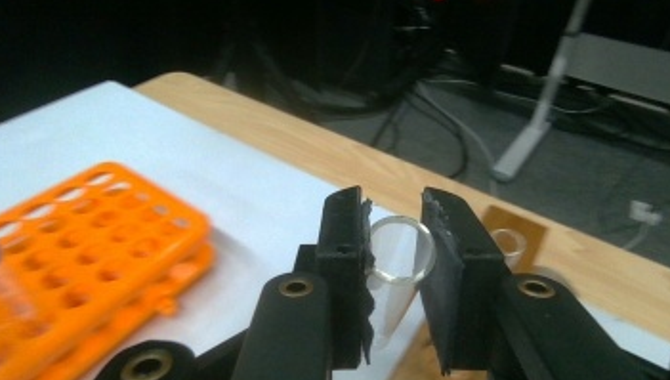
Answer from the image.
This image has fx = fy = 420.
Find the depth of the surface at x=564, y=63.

~1.391 meters.

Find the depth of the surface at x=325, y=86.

~1.621 meters.

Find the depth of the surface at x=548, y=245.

~0.358 meters.

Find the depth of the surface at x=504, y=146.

~1.556 meters.

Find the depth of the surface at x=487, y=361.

~0.076 meters.

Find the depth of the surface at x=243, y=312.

~0.286 meters.

